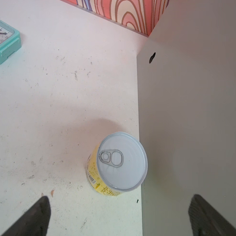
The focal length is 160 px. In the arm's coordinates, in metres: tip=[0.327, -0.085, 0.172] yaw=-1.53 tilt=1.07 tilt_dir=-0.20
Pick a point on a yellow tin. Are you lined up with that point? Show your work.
Yellow tin: pixel (118, 163)
Going straight down, the gripper lands at: (71, 215)
Offset right in the picture ≈ 0.044 m
Offset up in the picture ≈ 0.054 m
Picture right, in the arm's axes = (cos(yaw), sin(yaw)) = (cos(-1.53), sin(-1.53)) = (0.041, -0.999)
Picture up, in the arm's axes = (-sin(yaw), cos(yaw)) = (0.999, 0.041)
Move = offset right × picture right + offset up × picture up = 0.044 × (0.041, -0.999) + 0.054 × (0.999, 0.041) = (0.056, -0.042) m
Target = tip + move = (0.327, -0.085) + (0.056, -0.042) = (0.383, -0.127) m
Distance to move = √(0.056² + (-0.042)²) = 0.070 m
Lined up (within 0.02 m)? 0.070 ≥ 0.02, so no
